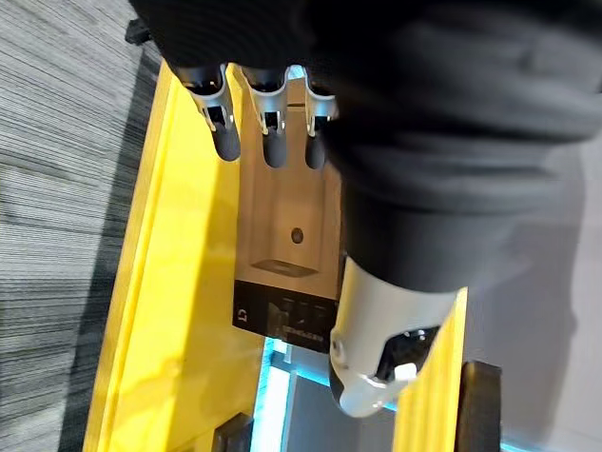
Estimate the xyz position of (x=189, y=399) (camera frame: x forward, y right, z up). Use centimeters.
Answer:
(55.6, -21.6, -33.6)

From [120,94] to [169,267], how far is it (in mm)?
399

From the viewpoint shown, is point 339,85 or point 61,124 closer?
point 339,85

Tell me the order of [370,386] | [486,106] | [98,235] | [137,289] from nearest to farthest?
1. [486,106]
2. [370,386]
3. [137,289]
4. [98,235]

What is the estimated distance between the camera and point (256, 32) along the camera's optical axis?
0.214ft

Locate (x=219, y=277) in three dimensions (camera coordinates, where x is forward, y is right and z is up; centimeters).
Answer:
(61.1, -17.3, -10.9)

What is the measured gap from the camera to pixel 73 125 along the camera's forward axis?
56.0cm

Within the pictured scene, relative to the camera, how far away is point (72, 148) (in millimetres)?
561

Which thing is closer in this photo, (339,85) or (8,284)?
(339,85)

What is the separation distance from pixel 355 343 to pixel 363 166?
0.187 feet

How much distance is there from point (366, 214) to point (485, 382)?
30.7cm

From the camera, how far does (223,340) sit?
24.65 inches

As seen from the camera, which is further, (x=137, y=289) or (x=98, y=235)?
(x=98, y=235)

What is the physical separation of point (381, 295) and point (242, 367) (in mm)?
698

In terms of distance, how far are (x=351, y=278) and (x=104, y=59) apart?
74.8 centimetres

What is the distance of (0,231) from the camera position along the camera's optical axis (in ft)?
1.56

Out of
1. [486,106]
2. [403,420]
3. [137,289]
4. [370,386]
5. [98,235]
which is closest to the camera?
[486,106]

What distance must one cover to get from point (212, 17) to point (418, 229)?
66 mm

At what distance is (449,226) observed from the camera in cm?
6.1

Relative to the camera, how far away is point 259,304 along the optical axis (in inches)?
25.40

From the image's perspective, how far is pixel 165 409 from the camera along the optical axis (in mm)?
512

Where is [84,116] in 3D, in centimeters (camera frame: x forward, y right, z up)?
(57.5, -41.9, 21.1)

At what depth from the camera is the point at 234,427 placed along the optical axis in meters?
0.66
